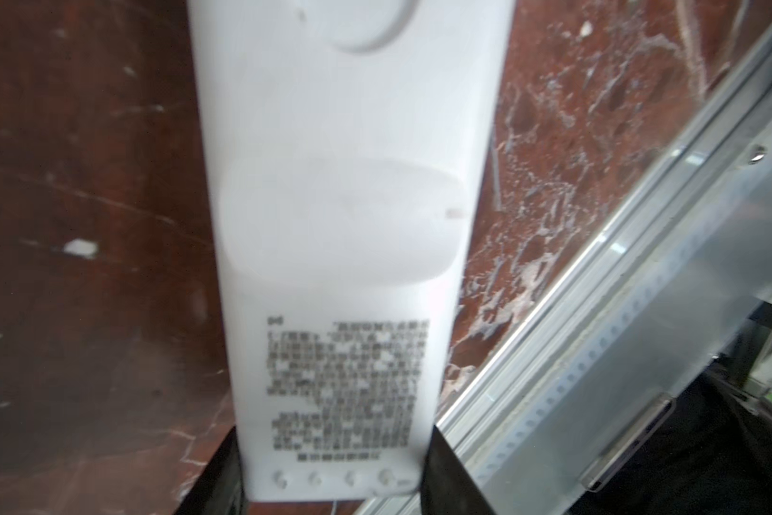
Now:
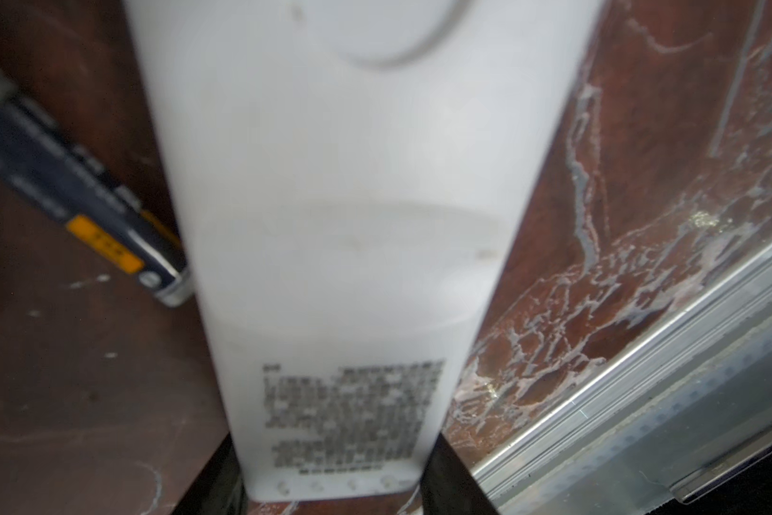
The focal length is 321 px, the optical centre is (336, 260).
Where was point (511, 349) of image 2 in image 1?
hidden
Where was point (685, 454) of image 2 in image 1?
[581, 443]
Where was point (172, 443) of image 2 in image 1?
[71, 486]
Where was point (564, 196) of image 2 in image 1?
hidden
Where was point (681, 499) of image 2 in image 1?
[590, 486]
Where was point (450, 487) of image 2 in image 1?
on the gripper
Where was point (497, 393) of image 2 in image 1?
hidden
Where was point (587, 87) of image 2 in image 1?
hidden
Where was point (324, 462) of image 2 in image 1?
moved
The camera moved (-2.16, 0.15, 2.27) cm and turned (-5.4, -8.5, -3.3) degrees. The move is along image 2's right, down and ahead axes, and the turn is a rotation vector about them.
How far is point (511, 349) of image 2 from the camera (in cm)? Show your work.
In image 1: hidden, so can't triangulate
Estimated depth ≈ 11.3 cm
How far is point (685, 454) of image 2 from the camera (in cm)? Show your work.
In image 1: (581, 443)
Lens distortion: small, but non-square pixels can throw off triangulation
Estimated depth ≈ 30.8 cm
